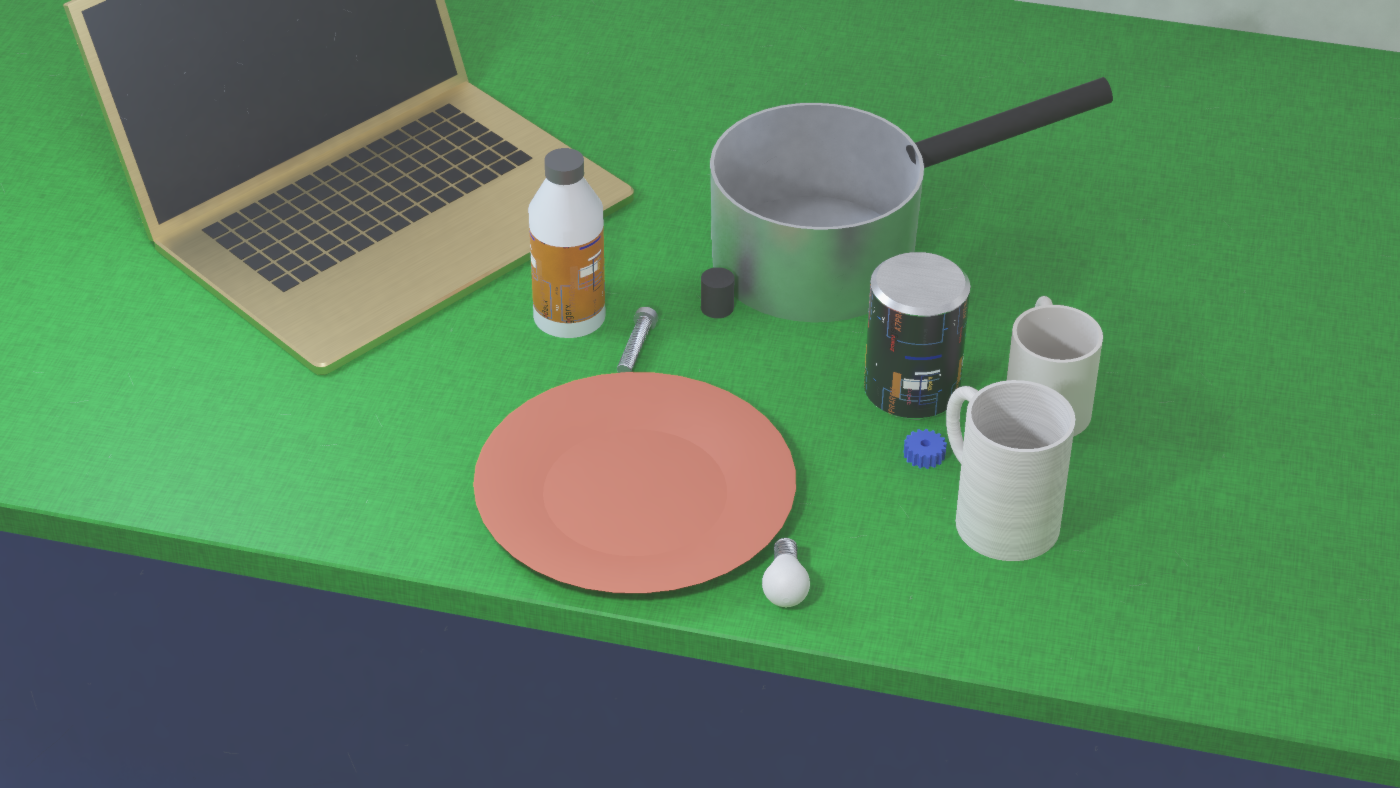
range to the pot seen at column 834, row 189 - 2.13 metres
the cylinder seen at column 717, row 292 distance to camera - 2.00 metres
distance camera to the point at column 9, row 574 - 3.00 metres
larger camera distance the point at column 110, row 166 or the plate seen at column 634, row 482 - the point at column 110, row 166
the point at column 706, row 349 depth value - 1.99 metres
